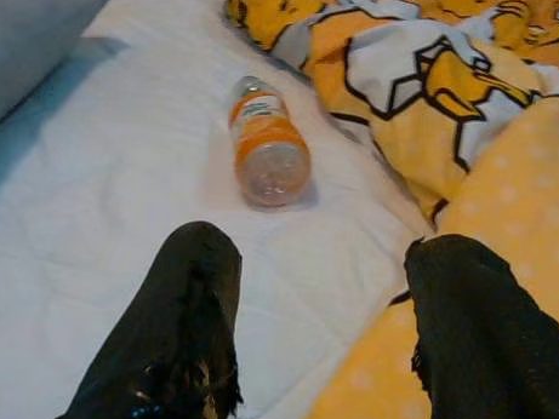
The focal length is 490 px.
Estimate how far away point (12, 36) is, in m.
0.400
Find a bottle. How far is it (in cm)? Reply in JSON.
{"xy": [267, 153], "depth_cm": 35.5}
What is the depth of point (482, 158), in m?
0.352
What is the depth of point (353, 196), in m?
0.390
